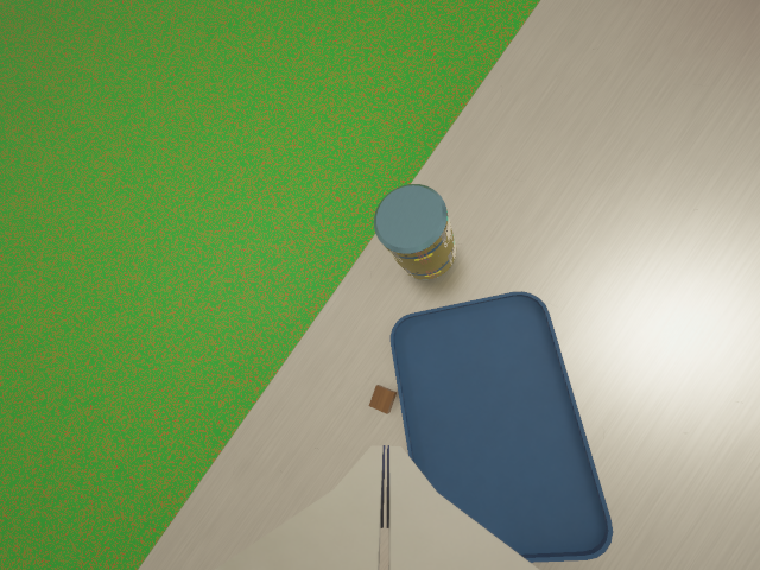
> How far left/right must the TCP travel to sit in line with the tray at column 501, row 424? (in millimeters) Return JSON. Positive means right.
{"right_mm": 120}
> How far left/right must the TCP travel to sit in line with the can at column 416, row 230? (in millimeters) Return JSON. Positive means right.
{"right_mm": 26}
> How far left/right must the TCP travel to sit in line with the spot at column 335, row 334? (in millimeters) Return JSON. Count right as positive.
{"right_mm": -69}
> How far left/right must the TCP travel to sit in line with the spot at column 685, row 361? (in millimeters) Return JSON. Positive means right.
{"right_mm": 290}
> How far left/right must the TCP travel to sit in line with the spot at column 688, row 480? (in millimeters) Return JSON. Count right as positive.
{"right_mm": 274}
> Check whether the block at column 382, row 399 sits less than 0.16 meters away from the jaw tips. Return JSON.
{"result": false}
